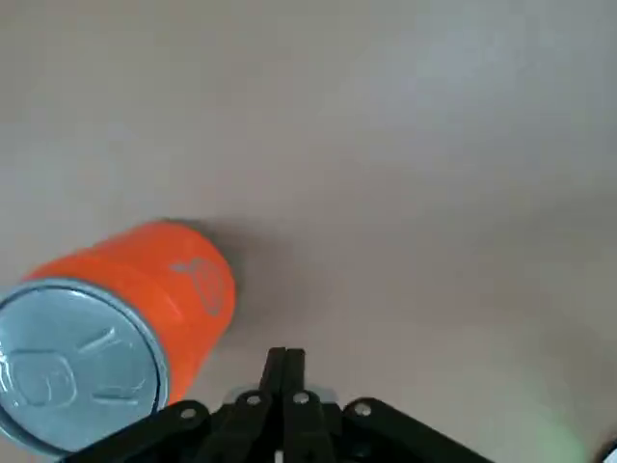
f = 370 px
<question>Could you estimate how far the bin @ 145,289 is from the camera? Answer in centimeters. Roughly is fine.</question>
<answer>Roughly 30 cm.</answer>
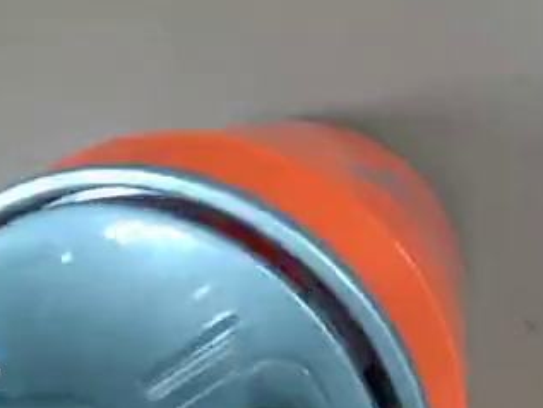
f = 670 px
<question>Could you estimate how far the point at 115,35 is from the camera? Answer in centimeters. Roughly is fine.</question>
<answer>Roughly 39 cm.</answer>
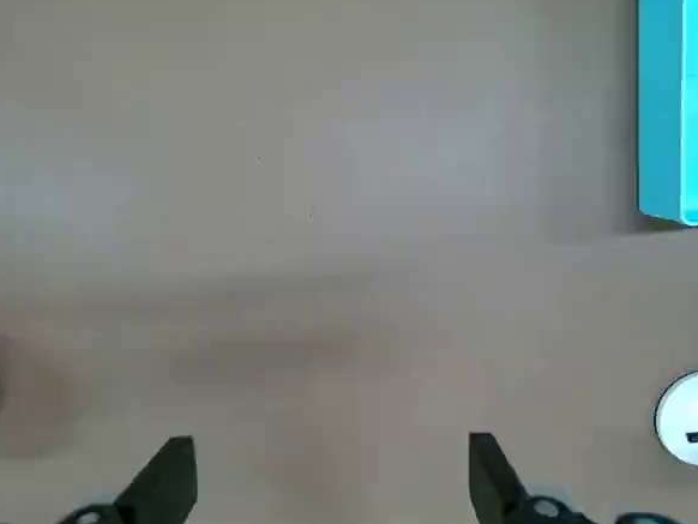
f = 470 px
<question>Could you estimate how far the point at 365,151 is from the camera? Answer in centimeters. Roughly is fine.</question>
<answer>Roughly 59 cm.</answer>
